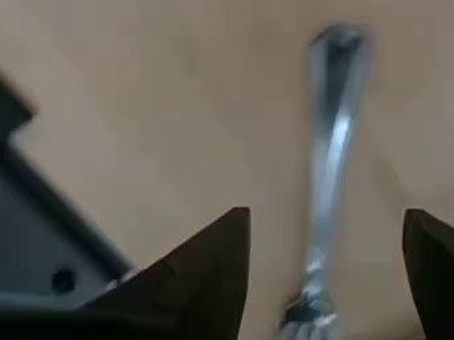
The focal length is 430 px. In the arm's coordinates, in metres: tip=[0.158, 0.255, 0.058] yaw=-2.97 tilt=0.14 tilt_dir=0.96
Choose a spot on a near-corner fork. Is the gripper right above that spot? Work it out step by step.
Near-corner fork: at (319, 188)
Going straight down, the gripper lands at: (329, 129)
Gap right in the picture: about -0.002 m
Gap up in the picture: about -0.026 m
Picture right, in the arm's axes = (cos(yaw), sin(yaw)) = (cos(-2.97), sin(-2.97)) = (-0.985, -0.171)
Picture up, in the arm's axes = (-sin(yaw), cos(yaw)) = (0.171, -0.985)
Move = gap right * picture right + gap up * picture up = -0.002 * (-0.985, -0.171) + (-0.026) * (0.171, -0.985) = (-0.002, 0.026) m
Target = tip + move = (0.158, 0.255) + (-0.002, 0.026) = (0.156, 0.281) m
Distance to move = sqrt((-0.002)^2 + 0.026^2) = 0.026 m
Lined up (within 0.02 m)? 0.026 >= 0.02, so no
